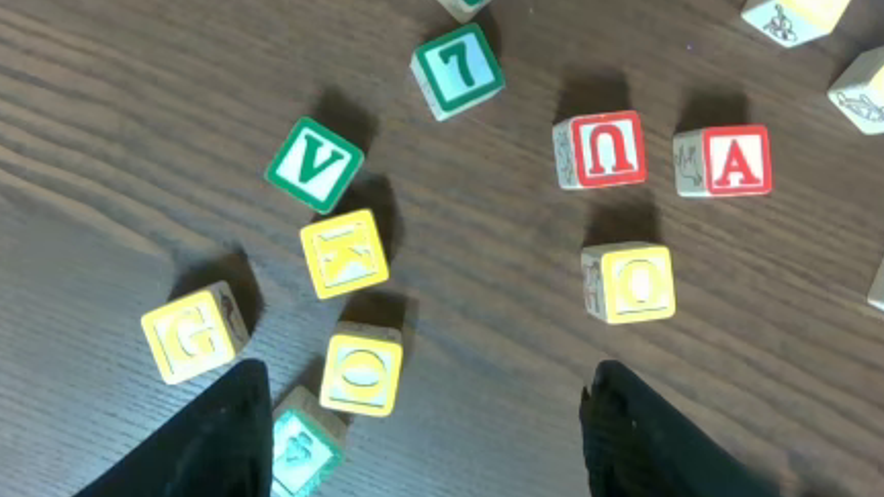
In the camera's frame, moving the green cube located at x=318, y=162 to where the yellow-topped end cube located at x=363, y=367 is takes 18 mm to the right, 82 mm down and 3 mm back.
On the horizontal axis of the image, the gripper is positioned relative to the yellow cube located at x=340, y=238 on the right.
Along the image's vertical axis, the yellow-topped end cube located at x=363, y=367 is displaced from the yellow cube located at x=340, y=238 in this direction: down.
